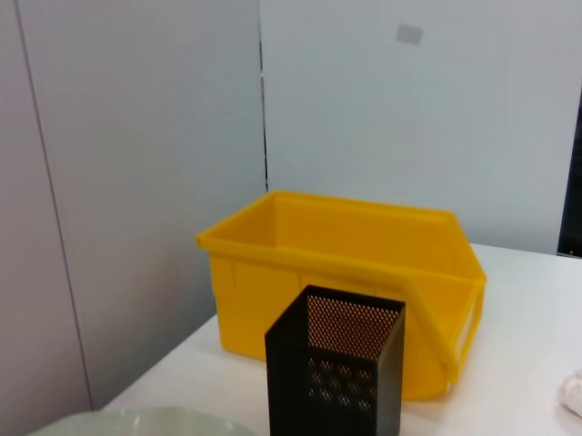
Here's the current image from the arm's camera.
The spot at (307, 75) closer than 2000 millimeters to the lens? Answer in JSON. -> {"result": true}
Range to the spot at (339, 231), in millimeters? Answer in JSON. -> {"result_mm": 538}
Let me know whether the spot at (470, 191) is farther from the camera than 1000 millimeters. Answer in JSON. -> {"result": false}
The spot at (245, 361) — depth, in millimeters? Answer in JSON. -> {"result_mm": 493}
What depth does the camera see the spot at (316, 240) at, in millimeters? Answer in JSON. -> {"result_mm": 553}
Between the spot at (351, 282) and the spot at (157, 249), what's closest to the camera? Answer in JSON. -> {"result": "spot at (351, 282)"}
